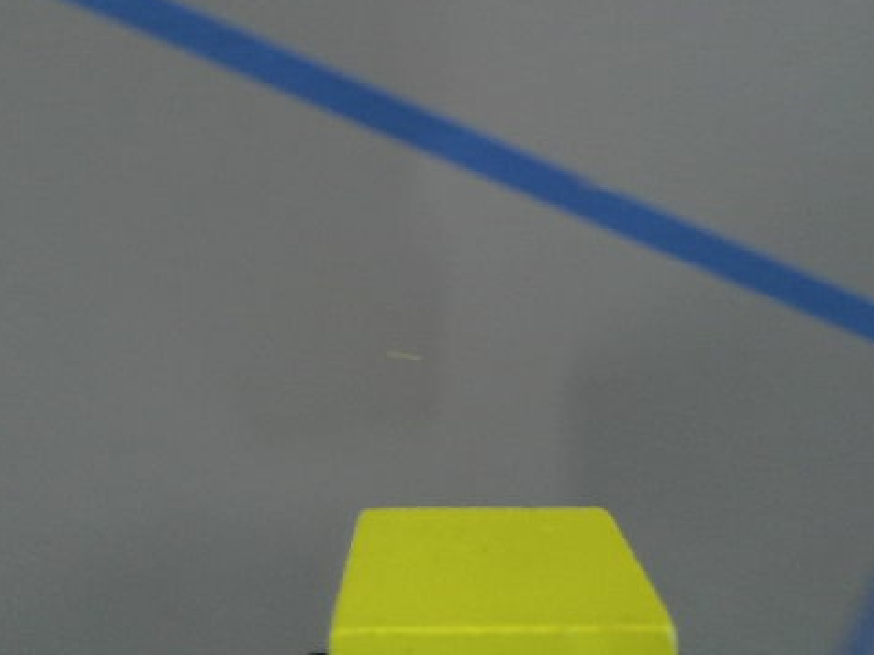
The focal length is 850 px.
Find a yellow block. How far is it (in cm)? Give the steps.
Location: (450, 588)
Edges: (342, 588), (652, 588)
Apparent size = 652 - 342 = 310 px
Physical size: about 5.0 cm
Distance from the camera = focal length * physical size / apparent size = 850 * 5.0 / 310 = 13.7 cm
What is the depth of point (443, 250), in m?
0.227
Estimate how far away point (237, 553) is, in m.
0.232
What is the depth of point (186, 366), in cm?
22.5
